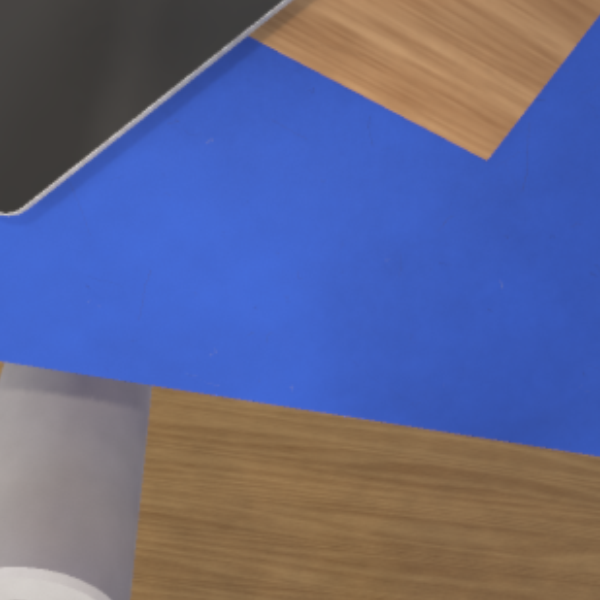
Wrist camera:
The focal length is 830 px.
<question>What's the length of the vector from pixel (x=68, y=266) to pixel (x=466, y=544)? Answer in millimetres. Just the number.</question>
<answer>1259</answer>
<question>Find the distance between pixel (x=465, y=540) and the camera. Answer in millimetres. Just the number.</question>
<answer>1411</answer>
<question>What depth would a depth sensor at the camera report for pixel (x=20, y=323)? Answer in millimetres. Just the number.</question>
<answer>295</answer>
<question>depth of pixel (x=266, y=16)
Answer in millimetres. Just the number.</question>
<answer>228</answer>
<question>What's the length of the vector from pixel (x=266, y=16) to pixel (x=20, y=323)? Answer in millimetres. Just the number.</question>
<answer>143</answer>
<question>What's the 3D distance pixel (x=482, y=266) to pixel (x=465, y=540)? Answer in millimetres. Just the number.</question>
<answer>1205</answer>
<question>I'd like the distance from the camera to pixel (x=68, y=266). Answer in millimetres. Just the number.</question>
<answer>282</answer>
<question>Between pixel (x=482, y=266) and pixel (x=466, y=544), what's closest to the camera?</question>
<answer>pixel (x=482, y=266)</answer>
